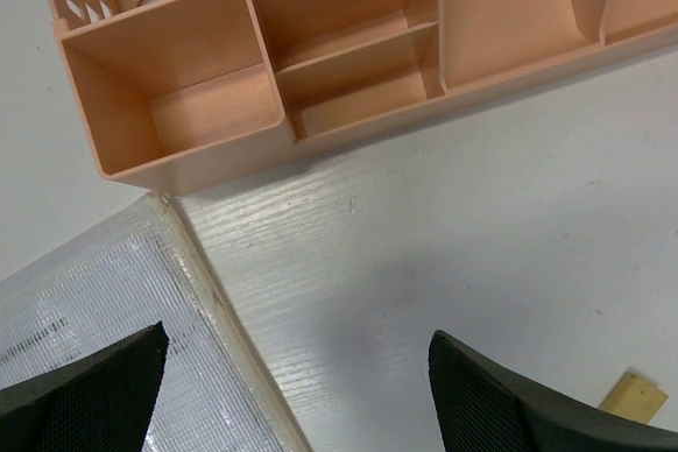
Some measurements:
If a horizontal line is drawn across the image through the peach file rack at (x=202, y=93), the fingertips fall below it.
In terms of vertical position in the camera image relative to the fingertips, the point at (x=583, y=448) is further down.
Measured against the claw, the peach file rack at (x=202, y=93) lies left.
